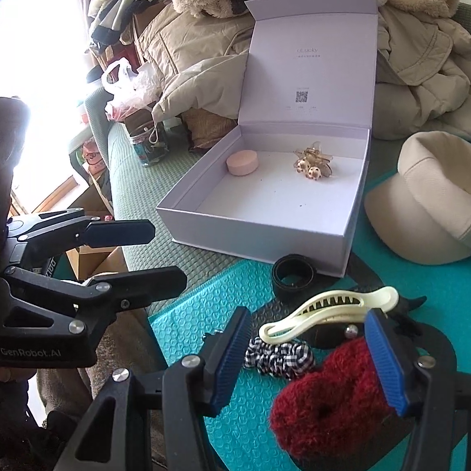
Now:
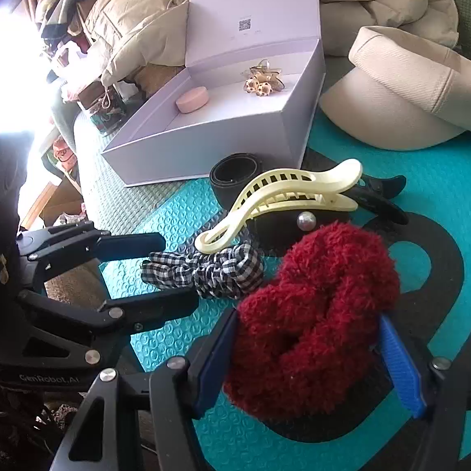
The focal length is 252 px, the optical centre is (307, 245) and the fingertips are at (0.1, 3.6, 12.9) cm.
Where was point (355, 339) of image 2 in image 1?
[366, 412]
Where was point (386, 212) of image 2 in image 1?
[407, 326]
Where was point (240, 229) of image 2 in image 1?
[301, 333]
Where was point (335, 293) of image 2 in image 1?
[356, 382]
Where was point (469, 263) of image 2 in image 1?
[461, 366]
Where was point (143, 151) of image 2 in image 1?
[201, 223]
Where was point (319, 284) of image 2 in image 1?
[348, 376]
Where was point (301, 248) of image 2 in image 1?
[339, 351]
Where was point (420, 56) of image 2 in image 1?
[460, 188]
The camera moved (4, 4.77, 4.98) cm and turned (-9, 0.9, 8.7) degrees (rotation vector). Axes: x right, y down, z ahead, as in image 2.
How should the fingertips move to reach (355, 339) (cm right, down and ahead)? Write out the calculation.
Match in image 1: (366, 412)
Lens distortion: too large to triangulate
Depth by eye ~ 10.6 cm
Right of the camera ~ 2.2 cm
Down from the camera ~ 4.2 cm
From the fingertips = (right, down, depth) - fingertips = (2.2, 4.2, 10.6) - (0.1, 3.6, 12.9) = (2.1, 0.6, -2.3) cm
Would closing now pinch that exact spot? maybe
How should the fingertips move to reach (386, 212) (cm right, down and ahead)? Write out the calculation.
Match in image 1: (407, 326)
Lens distortion: too large to triangulate
Depth by eye ~ 16.2 cm
Right of the camera ~ 5.3 cm
Down from the camera ~ -2.2 cm
From the fingertips = (right, down, depth) - fingertips = (5.3, -2.2, 16.2) - (0.1, 3.6, 12.9) = (5.2, -5.8, 3.3) cm
Would closing now pinch that exact spot? no
